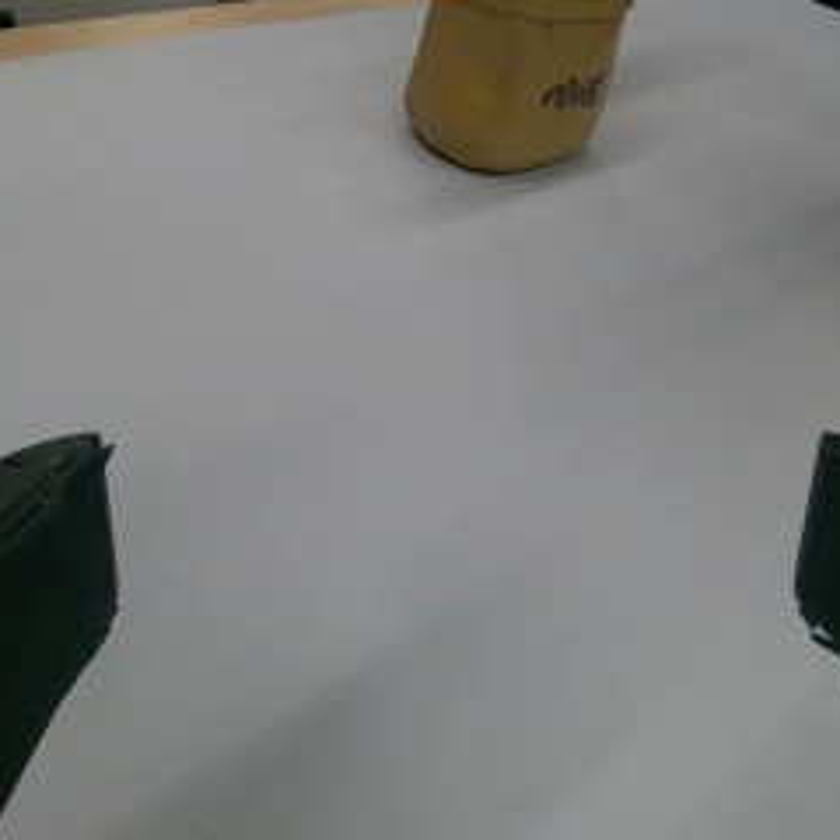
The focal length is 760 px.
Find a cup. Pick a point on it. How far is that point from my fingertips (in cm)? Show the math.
Where the fingertips would meet: pixel (436, 470), depth ~ 11.4 cm
Cup: pixel (512, 68), depth ~ 28.0 cm
Forward = object depth - fingertip depth = 28.0 - 11.4 = 16.6 cm
Right of the fingertips ~ 4.2 cm
Down from the fingertips ~ -13.8 cm
Total distance = sqrt(forward**2 + right**2 + down**2) = sqrt(16.6**2 + 4.2**2 + (-13.8)**2) = 22.0 cm
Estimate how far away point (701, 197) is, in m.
0.317
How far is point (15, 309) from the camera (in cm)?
22.1
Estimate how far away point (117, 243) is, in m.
0.249
